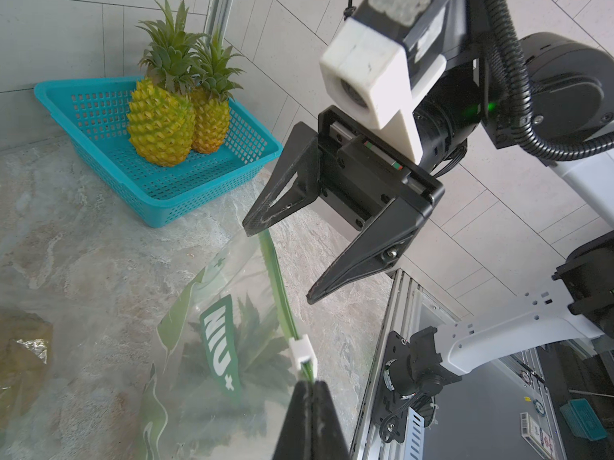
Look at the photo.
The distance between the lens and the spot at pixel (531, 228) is 0.580 m.
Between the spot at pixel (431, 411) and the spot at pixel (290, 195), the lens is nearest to the spot at pixel (290, 195).
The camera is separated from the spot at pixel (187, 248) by 0.481 m.
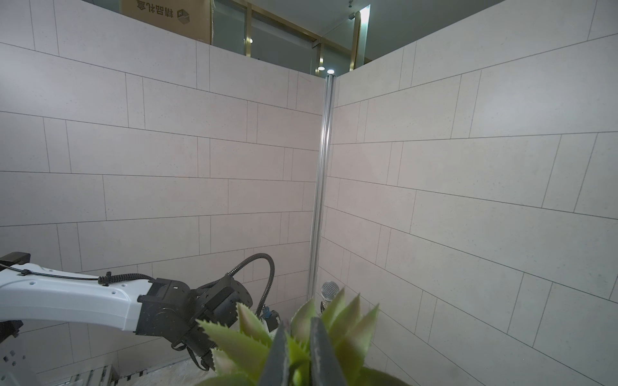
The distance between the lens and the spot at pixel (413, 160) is 0.582 m.
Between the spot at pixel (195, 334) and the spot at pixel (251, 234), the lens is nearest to the spot at pixel (195, 334).
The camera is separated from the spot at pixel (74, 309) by 0.305 m.
